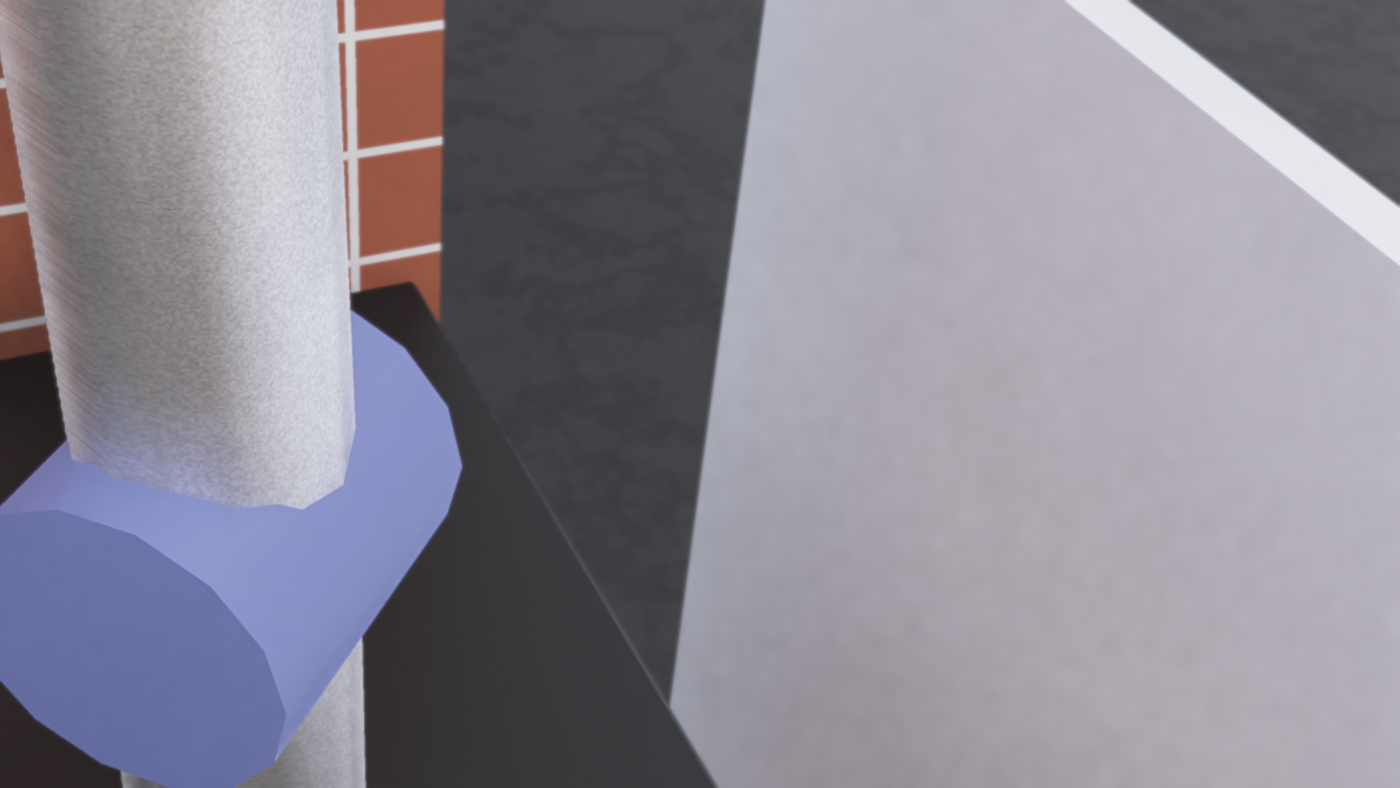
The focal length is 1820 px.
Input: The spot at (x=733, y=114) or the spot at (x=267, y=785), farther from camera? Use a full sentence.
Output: Between the spot at (x=733, y=114) and the spot at (x=267, y=785), the object deeper in the scene is the spot at (x=733, y=114).
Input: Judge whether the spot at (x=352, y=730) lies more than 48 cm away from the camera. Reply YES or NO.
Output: NO.
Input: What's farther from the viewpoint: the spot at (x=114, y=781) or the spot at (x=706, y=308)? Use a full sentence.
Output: Comparing the spot at (x=706, y=308) and the spot at (x=114, y=781), the more distant object is the spot at (x=706, y=308).
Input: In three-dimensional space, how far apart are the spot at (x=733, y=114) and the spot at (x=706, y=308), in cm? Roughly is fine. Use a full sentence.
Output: Measured in 3D, the distance from the spot at (x=733, y=114) to the spot at (x=706, y=308) is 49 cm.
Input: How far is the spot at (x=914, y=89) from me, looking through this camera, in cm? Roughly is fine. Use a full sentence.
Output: By my estimate, the spot at (x=914, y=89) is 65 cm from the camera.
